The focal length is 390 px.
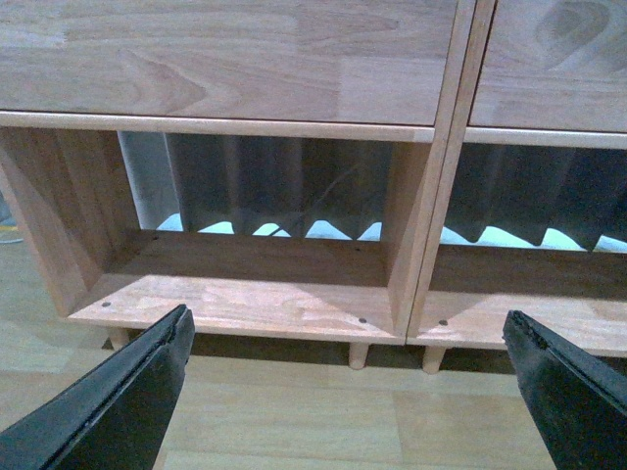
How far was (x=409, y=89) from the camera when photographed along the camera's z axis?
0.42 meters

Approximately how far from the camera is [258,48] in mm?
405

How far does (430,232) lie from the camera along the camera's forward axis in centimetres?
53.1

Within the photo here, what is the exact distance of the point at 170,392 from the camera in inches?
3.50

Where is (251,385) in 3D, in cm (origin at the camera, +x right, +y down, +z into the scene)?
(-11.1, 25.9, 69.7)

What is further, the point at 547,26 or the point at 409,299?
the point at 409,299

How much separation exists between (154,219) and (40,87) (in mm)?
475

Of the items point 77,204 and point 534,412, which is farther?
point 77,204

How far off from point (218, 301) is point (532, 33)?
60.1cm

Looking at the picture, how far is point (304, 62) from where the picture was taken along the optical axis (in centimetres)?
40.9

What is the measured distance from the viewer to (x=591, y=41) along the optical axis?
38.8 centimetres

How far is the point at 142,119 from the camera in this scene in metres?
0.45

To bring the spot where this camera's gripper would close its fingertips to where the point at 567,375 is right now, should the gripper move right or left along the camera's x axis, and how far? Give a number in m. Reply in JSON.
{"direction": "right", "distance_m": 0.043}

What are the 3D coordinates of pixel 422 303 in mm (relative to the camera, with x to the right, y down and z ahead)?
(173, 99, 616)

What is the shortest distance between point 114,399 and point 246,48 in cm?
40.9

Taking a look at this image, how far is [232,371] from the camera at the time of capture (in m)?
0.72

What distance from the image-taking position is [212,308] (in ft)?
2.29

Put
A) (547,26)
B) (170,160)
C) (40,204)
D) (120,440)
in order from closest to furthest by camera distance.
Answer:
1. (120,440)
2. (547,26)
3. (40,204)
4. (170,160)

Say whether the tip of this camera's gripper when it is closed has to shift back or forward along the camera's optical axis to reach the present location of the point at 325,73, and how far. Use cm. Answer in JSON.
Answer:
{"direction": "forward", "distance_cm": 31.3}

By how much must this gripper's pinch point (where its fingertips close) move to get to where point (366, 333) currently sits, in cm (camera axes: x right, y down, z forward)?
(8.2, 13.5, 55.9)

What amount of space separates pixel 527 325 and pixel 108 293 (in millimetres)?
758

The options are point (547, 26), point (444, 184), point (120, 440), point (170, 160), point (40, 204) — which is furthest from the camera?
point (170, 160)

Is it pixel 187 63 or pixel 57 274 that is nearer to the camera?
pixel 187 63

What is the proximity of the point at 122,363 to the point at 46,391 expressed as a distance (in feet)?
2.48

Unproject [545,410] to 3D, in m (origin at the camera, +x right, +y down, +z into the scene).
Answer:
(0.051, 0.038, 0.086)

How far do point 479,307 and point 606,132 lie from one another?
1.205 feet

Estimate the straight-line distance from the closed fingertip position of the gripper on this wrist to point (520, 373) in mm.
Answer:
43
